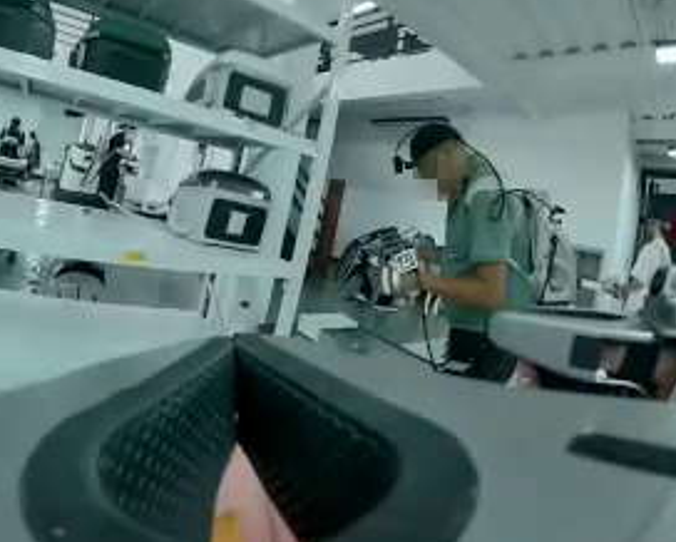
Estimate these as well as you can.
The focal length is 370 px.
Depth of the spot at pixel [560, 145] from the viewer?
370.5cm.
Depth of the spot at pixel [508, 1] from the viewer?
217.4cm.
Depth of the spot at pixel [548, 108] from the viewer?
371.0cm.
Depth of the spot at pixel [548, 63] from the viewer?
292.8cm.
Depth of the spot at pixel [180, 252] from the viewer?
102.7cm.
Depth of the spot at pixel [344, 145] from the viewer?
516.3cm.
